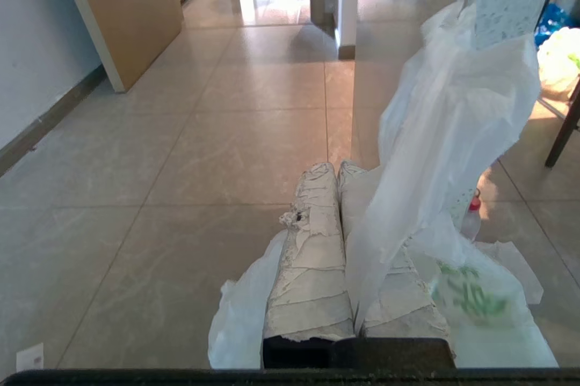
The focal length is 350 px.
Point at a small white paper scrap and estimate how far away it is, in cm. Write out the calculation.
Pixel: (29, 356)
Opposite edges: (16, 359), (43, 355)
Apparent size = √((43 − 16)² + (359 − 355)²) = 27 px
Physical size ≈ 6.0 cm
Distance = focal length × physical size ÷ apparent size = 350 × 6.0 ÷ 27 = 77.8 cm
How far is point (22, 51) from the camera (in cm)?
138.4
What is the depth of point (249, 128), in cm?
145.1
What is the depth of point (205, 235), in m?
1.021
